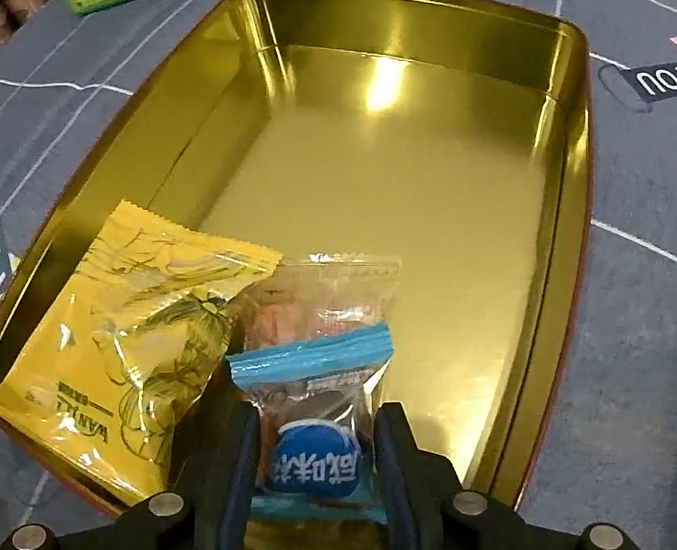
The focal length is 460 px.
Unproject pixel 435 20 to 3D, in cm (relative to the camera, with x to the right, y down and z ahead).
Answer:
(4.8, -12.3, 19.8)

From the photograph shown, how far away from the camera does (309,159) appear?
206 mm

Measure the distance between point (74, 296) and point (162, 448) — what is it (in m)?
0.06

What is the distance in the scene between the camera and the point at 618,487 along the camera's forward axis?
0.13 metres

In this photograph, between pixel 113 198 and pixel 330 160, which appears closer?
pixel 113 198

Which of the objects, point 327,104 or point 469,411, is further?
point 327,104

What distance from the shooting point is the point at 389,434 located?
98 mm

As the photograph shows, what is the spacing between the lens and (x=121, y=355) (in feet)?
0.40

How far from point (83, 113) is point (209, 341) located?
0.679 ft

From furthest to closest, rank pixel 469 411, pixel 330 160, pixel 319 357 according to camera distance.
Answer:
pixel 330 160, pixel 469 411, pixel 319 357

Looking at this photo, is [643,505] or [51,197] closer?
[643,505]

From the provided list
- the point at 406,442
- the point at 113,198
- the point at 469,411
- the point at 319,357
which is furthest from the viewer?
the point at 113,198

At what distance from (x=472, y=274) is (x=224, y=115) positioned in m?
0.15

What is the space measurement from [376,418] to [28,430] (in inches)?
4.27

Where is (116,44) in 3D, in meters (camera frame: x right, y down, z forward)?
(-0.160, -0.173, 0.285)

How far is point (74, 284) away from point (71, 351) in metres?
0.02

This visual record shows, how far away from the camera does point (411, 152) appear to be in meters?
0.20

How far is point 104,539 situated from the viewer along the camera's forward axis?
66 millimetres

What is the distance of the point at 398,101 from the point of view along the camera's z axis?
216 mm

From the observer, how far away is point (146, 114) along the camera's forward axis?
182mm

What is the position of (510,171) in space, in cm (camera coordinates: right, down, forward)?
(7.5, -4.5, 19.0)

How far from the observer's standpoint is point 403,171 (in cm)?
19.6

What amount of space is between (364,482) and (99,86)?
287mm
